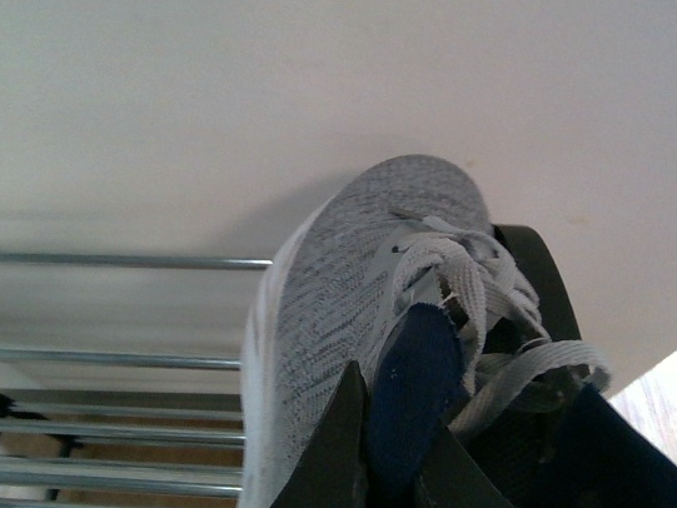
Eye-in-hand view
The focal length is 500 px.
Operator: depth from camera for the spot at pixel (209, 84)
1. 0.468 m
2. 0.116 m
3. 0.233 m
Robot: 3.
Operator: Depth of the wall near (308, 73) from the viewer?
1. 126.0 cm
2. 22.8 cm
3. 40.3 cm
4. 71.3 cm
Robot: 2.
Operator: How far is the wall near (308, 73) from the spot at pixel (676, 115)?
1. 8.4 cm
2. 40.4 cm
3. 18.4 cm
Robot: 3.
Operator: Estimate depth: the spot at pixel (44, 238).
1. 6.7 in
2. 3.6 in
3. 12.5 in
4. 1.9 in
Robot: 3.
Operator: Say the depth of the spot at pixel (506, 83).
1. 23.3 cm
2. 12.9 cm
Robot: 1.
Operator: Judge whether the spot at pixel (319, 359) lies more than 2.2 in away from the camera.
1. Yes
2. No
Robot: 1.
